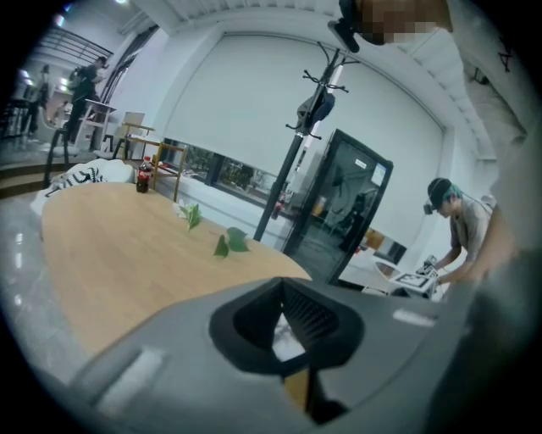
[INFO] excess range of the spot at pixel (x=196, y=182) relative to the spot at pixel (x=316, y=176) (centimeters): 64
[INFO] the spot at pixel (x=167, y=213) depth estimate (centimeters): 39
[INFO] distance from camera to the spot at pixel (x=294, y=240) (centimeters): 63
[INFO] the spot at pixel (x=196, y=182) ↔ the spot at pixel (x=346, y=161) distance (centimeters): 135
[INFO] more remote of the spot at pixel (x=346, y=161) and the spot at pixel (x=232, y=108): spot at pixel (x=232, y=108)
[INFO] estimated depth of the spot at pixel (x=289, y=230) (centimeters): 104
